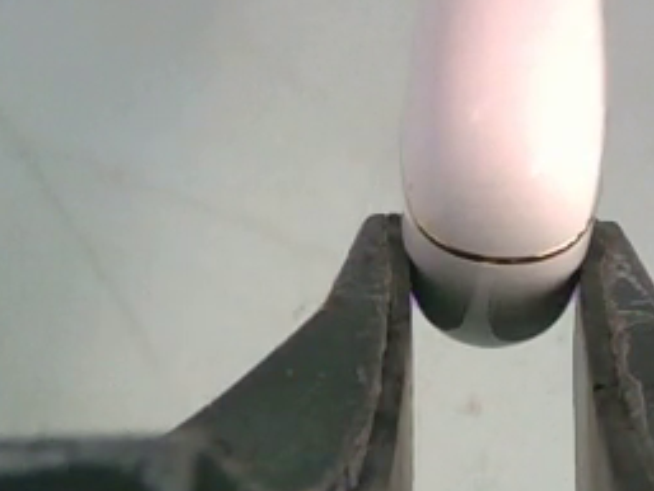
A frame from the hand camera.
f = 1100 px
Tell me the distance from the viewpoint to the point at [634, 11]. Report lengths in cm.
approximately 37 cm
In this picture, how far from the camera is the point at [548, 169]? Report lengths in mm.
approximately 112 mm
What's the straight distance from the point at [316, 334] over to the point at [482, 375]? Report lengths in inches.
approximately 9 in
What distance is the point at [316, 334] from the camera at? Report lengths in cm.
approximately 10 cm
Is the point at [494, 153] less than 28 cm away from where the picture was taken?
yes
